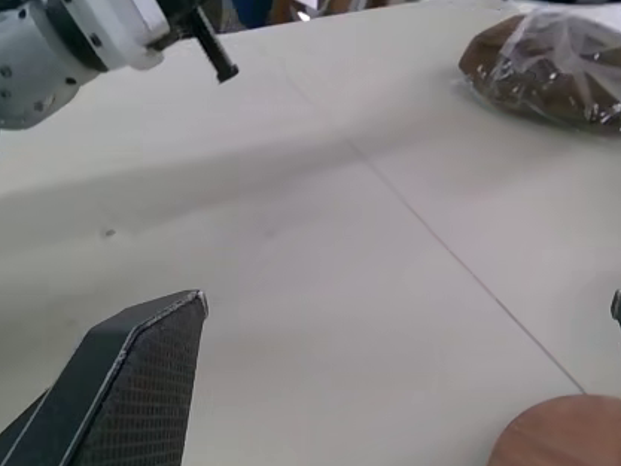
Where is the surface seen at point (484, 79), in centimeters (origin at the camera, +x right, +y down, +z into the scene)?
(18.6, -16.4, 63.1)

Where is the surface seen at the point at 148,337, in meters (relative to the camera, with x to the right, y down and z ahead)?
(-0.022, 0.014, 0.078)

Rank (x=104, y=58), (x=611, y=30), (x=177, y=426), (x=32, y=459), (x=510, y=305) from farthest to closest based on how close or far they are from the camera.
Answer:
(x=611, y=30), (x=510, y=305), (x=104, y=58), (x=177, y=426), (x=32, y=459)

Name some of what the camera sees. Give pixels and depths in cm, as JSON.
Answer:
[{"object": "dark brown plate", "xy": [572, 70], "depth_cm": 59.2}]

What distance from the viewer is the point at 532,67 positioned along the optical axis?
60.5 cm

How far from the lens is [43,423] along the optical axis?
2.47 inches

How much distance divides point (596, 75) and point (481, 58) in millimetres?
119

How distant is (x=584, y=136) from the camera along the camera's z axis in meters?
0.625

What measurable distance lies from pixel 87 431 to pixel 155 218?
1.459 feet

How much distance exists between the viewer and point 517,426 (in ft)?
1.099

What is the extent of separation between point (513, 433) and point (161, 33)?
0.962 ft

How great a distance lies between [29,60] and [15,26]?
1.7 cm

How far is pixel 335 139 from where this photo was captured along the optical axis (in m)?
0.592

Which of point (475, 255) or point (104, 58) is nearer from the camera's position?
point (104, 58)

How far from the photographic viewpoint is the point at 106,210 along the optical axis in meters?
0.496

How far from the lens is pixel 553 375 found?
14.94 inches

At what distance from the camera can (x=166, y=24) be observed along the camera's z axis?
0.304 m

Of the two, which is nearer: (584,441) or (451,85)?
(584,441)
